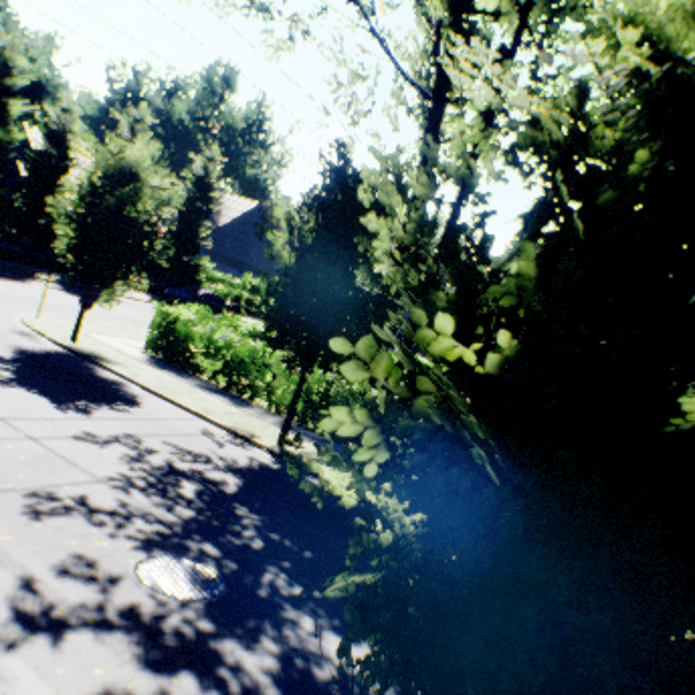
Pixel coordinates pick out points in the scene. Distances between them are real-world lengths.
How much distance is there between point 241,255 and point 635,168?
79153 millimetres

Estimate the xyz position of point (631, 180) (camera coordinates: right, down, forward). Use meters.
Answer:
(1.11, -0.64, 2.51)

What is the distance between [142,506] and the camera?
996 centimetres

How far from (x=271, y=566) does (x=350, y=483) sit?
6547mm

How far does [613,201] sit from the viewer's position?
99.5 inches

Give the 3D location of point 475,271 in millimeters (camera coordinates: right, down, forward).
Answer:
(666, -380, 3316)

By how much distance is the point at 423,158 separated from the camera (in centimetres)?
2072

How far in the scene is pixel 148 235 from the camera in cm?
1883

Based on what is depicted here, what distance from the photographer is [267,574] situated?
902cm

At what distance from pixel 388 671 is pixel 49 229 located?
3779cm

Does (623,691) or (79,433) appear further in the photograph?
(79,433)

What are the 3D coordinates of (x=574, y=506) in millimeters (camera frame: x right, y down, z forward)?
(1073, 751, 2960)

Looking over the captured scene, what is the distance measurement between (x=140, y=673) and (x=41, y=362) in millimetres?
12225

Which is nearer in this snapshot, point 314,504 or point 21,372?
point 314,504

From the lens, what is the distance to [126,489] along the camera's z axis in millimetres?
10387

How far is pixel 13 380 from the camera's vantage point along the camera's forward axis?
14231mm

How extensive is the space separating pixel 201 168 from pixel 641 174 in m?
46.1

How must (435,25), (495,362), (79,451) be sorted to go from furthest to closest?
(435,25) > (79,451) > (495,362)

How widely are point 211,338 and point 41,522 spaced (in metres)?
12.6

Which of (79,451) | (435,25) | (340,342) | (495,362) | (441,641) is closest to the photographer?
(340,342)

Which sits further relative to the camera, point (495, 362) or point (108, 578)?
point (108, 578)

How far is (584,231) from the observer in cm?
305

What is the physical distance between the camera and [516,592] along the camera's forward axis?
3.21 meters
